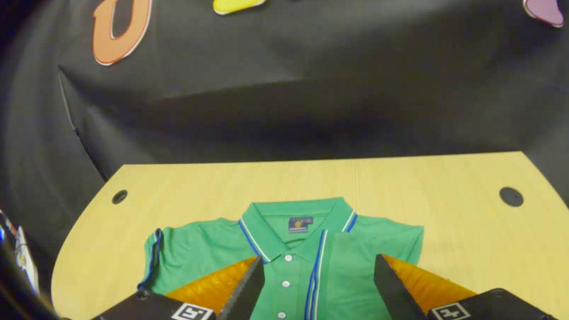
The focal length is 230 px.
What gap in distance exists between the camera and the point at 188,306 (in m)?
0.07

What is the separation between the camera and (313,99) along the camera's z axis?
390mm

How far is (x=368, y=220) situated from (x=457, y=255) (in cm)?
14.2

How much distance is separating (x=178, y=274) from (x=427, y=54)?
537 millimetres

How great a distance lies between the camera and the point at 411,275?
0.10 meters

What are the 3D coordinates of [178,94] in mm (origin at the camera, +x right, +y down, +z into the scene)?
(-237, -161, 441)

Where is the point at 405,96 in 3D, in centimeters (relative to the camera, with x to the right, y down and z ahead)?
(20.6, -12.8, 33.8)

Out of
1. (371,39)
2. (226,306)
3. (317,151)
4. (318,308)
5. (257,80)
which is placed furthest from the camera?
(317,151)

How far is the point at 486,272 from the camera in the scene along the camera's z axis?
0.16 metres

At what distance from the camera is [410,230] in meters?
0.26

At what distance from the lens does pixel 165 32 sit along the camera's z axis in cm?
35.1

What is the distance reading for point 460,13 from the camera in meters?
0.20

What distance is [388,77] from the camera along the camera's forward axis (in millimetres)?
324

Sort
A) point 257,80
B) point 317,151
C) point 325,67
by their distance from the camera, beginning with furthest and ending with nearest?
1. point 317,151
2. point 257,80
3. point 325,67

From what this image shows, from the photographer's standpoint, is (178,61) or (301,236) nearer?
(301,236)

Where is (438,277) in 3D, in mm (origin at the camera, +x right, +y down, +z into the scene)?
(83, 76, 88)

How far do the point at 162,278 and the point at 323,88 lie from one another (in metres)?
0.44

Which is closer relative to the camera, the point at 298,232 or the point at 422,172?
the point at 298,232

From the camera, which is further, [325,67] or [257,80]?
[257,80]

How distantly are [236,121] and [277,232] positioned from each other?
10.68 inches

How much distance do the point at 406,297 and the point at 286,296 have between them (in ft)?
0.61

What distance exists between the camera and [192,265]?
269 mm

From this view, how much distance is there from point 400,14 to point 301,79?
212 mm
